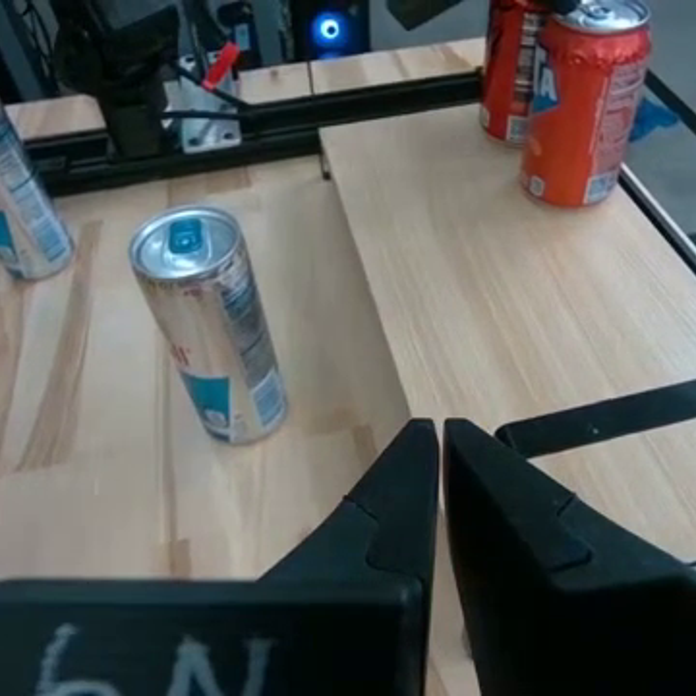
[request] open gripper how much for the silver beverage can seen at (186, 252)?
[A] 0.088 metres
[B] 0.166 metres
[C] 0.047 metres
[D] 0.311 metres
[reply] [C]
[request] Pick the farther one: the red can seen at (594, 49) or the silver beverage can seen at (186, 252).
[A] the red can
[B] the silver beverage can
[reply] [A]
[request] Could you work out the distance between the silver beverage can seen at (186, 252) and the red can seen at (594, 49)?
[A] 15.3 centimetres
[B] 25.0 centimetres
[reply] [B]
